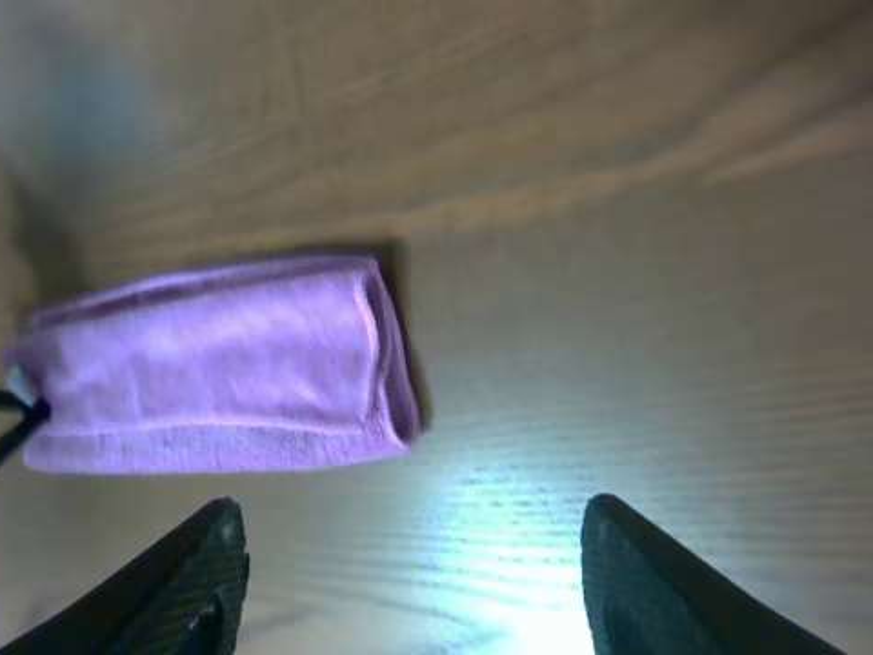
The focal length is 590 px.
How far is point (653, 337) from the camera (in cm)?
22.9
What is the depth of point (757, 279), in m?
0.21
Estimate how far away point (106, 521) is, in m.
0.40
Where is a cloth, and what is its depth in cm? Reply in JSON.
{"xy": [222, 370], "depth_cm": 33.1}
